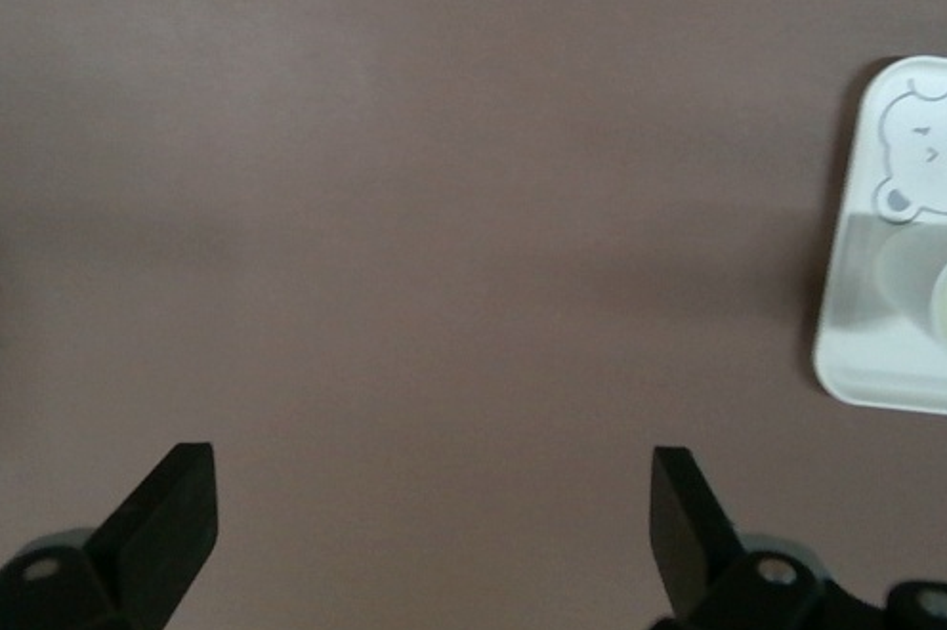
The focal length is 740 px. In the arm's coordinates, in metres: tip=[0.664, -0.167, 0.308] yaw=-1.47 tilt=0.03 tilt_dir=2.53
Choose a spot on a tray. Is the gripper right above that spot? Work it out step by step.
Tray: at (873, 352)
Where the gripper would land: (474, 248)
Gap right in the picture: about 0.255 m
Gap up in the picture: about -0.071 m
Picture right, in the arm's axes = (cos(yaw), sin(yaw)) = (cos(-1.47), sin(-1.47)) = (0.101, -0.995)
Picture up, in the arm's axes = (-sin(yaw), cos(yaw)) = (0.995, 0.101)
Move = gap right * picture right + gap up * picture up = 0.255 * (0.101, -0.995) + (-0.071) * (0.995, 0.101) = (-0.045, -0.261) m
Goal = tip + move = (0.664, -0.167) + (-0.045, -0.261) = (0.619, -0.428) m
Length of the move = sqrt((-0.045)^2 + (-0.261)^2) = 0.265 m
Lined up (within 0.02 m)? 0.265 >= 0.02, so no
